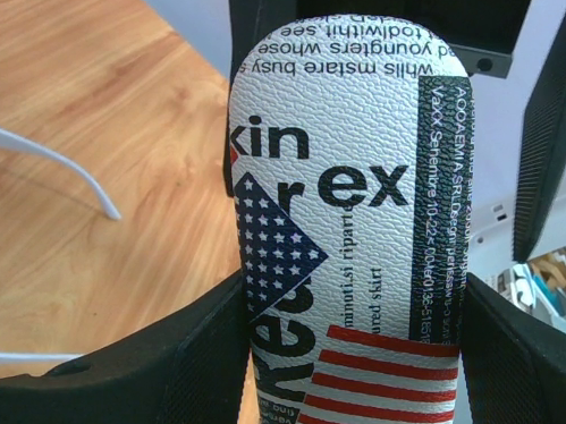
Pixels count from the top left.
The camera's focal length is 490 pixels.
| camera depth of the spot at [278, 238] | 116 millimeters |
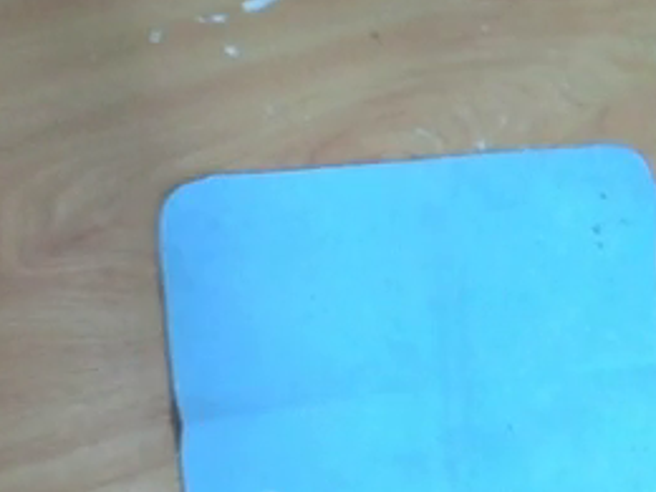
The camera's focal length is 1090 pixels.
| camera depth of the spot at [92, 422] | 236 millimeters |
